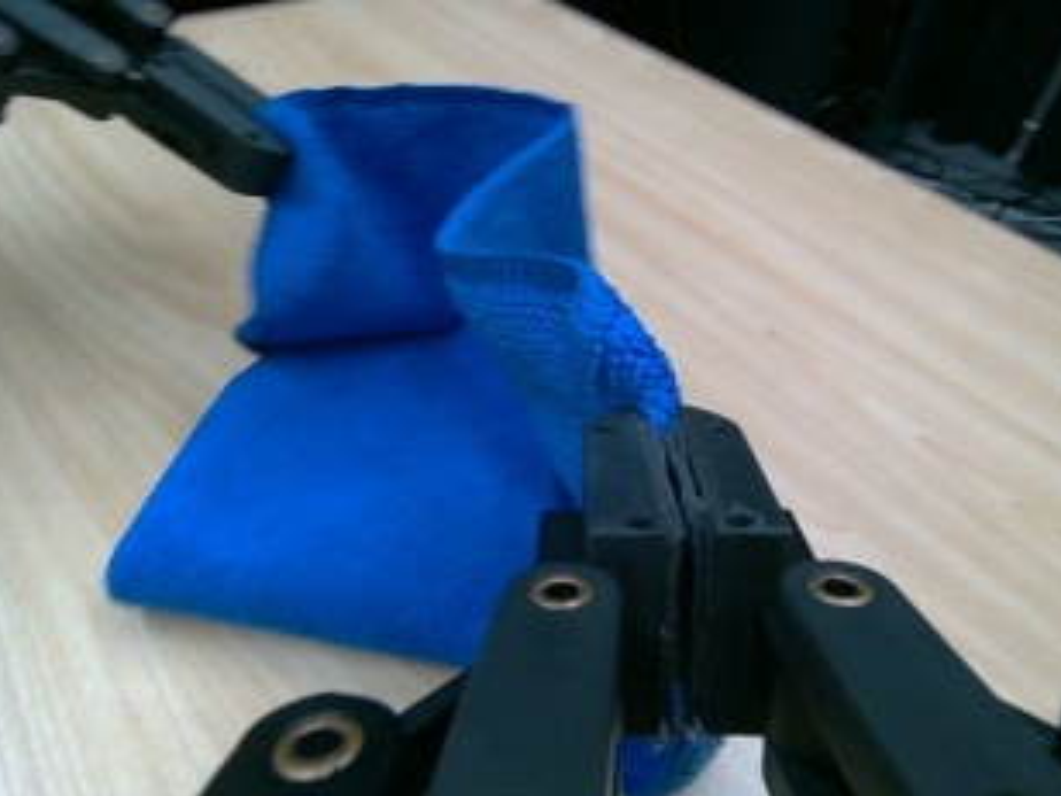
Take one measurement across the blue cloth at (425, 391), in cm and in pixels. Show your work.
Physical size: about 15.6 cm
Opposite edges: (340, 643), (525, 98)
Size in the image = sqrt((525 - 340)^2 + (643 - 98)^2) = 576 px
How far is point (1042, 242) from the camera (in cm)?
173.0
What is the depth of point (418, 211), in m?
0.228
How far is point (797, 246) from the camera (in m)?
0.368
